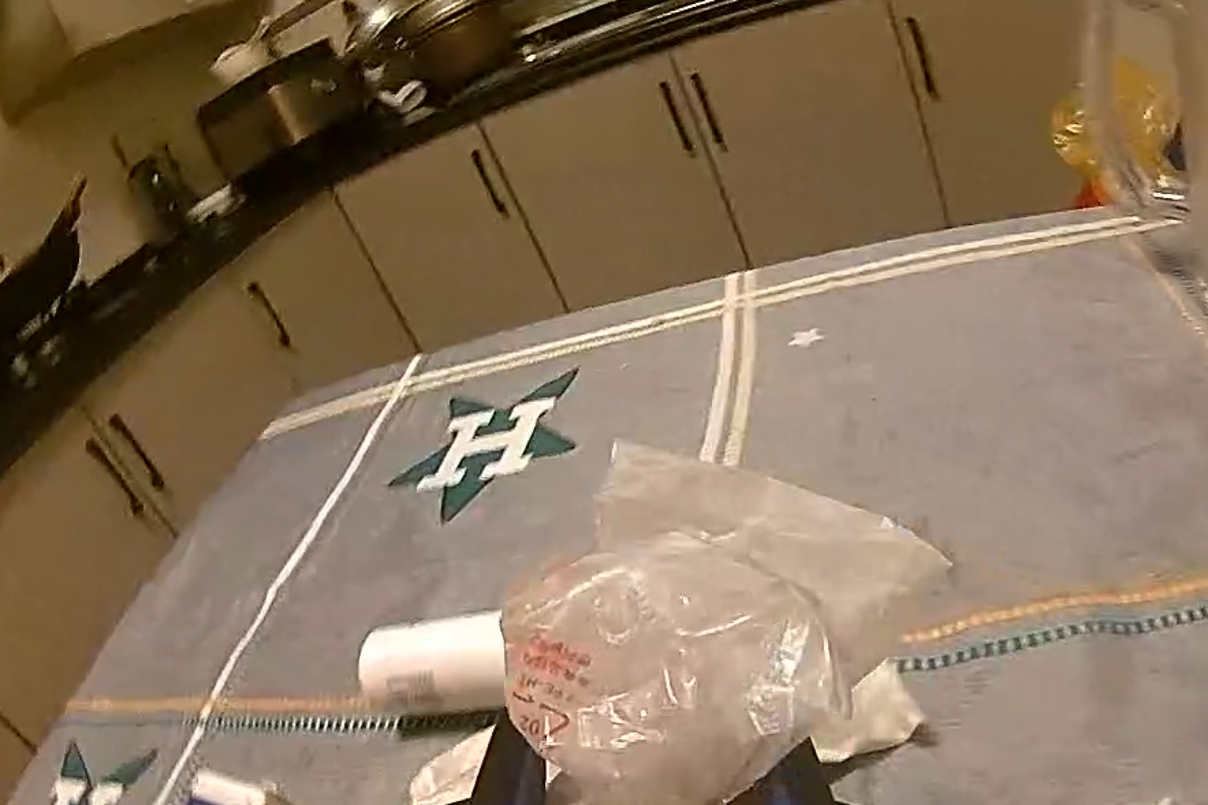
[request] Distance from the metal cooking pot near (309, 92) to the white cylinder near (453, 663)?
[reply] 1546 mm
